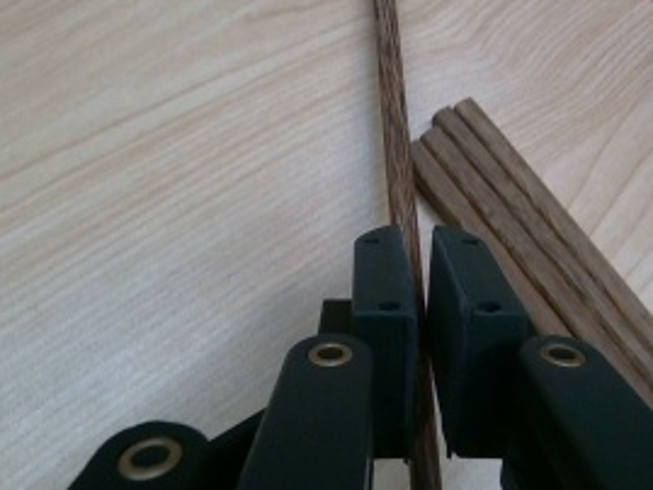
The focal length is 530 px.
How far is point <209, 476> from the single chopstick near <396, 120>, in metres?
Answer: 0.109m or so.
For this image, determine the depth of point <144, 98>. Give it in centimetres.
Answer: About 15.5cm.
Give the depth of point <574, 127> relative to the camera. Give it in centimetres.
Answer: Looks like 14.9cm.
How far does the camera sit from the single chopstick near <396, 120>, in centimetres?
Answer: I'd say 14.5cm.
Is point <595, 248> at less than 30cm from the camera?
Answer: Yes
